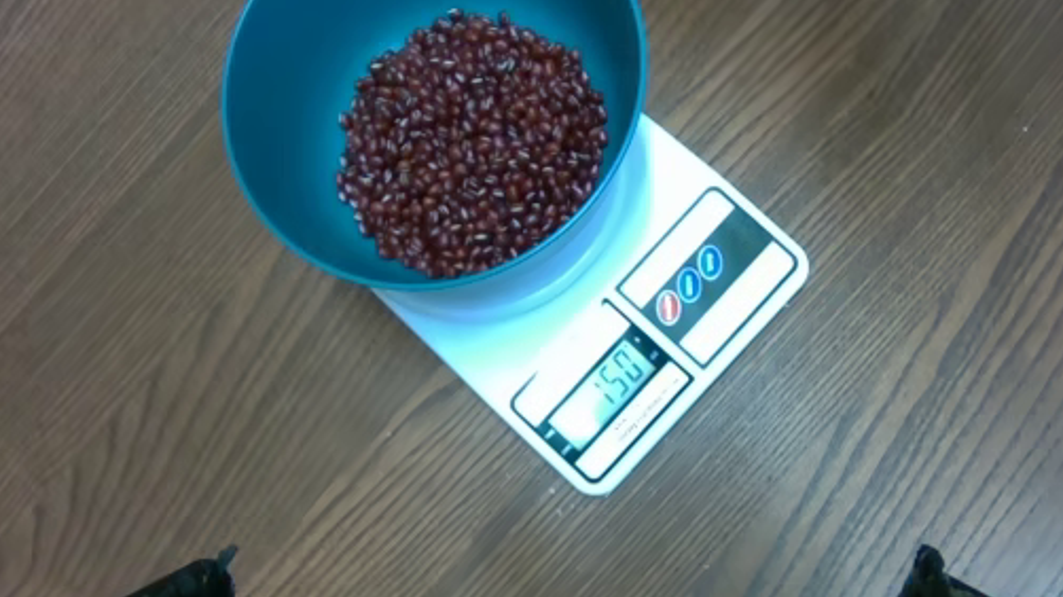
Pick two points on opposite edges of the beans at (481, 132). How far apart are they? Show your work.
Physical span ≈ 12.6 cm
Opposite edges: (356, 221), (581, 63)
Apparent span = √((581 - 356)² + (221 - 63)²) = 275 px
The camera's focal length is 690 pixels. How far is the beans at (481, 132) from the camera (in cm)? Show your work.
Depth = focal length · physical span / apparent span = 690 · 12.6 / 275 = 31.6 cm
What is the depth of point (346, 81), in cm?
32.2
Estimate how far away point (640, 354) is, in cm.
32.0
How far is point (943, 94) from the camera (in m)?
0.337
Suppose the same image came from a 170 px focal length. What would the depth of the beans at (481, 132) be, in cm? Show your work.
Depth = focal length · physical span / apparent span = 170 · 12.6 / 275 = 7.8 cm
